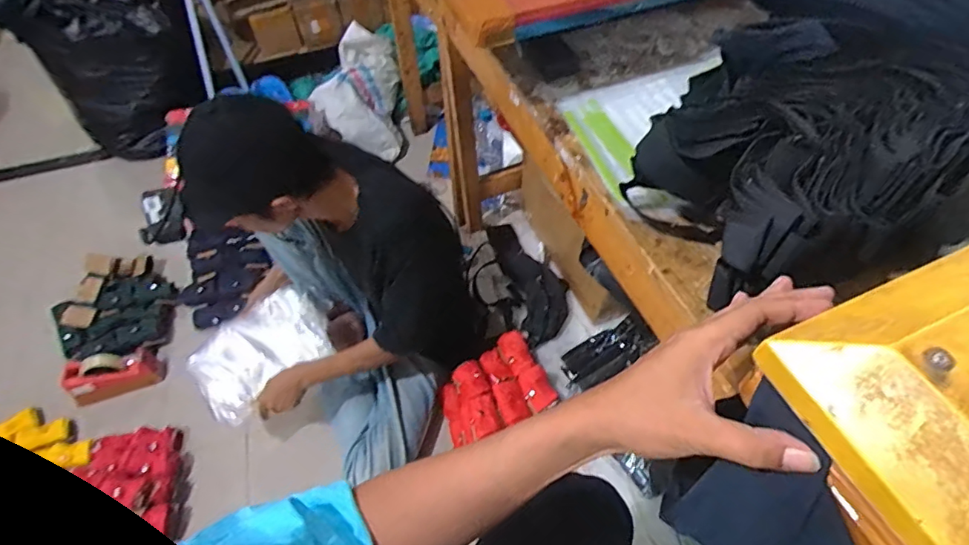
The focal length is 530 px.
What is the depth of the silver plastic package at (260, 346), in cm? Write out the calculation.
Opposite edges: (206, 403), (317, 308)
Physical span ≈ 31.1 cm
Apparent span = sqrt((317 - 206)^2 + (403 - 308)^2) = 146 px
Depth = focal length * physical span / apparent span = 530 * 31.1 / 146 = 112.9 cm
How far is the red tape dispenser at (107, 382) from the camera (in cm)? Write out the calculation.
Opposite edges: (60, 386), (167, 368)
Physical span ≈ 25.7 cm
Apparent span = sqrt((167 - 60)^2 + (386 - 368)^2) = 109 px
Depth = focal length * physical span / apparent span = 530 * 25.7 / 109 = 125.0 cm
